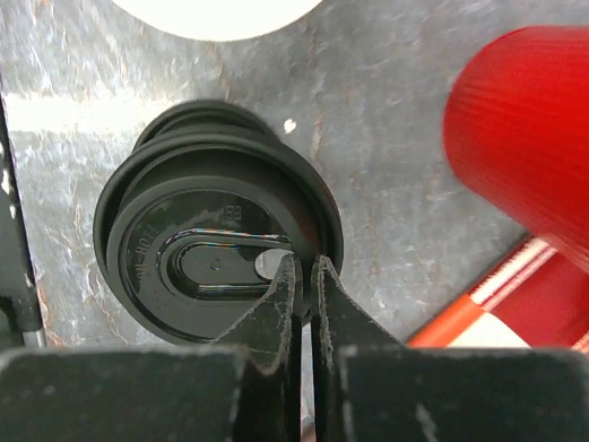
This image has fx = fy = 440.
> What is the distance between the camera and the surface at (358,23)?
About 0.231 metres
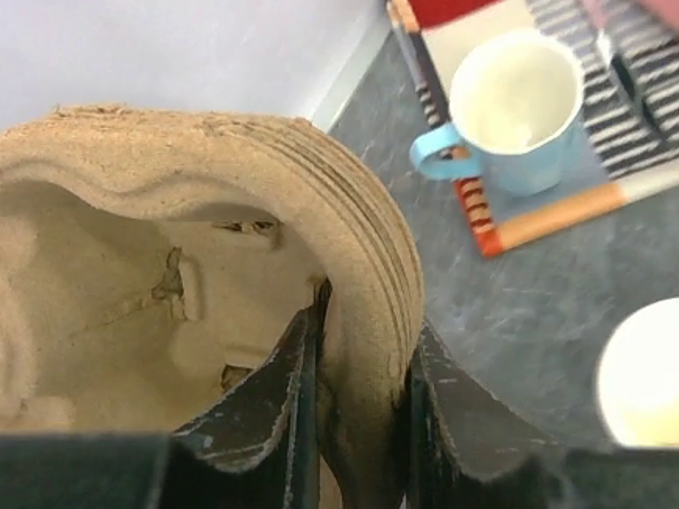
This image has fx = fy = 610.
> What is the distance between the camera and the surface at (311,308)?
About 0.142 metres
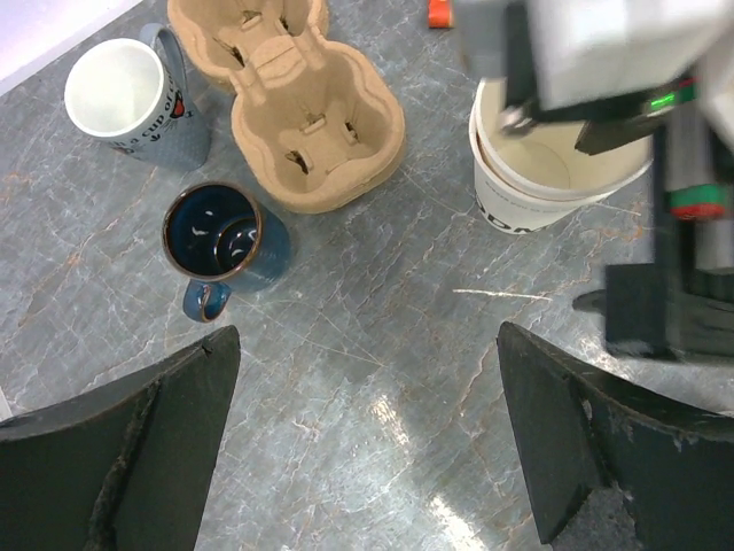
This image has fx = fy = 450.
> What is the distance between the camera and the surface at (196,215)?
About 0.295 metres
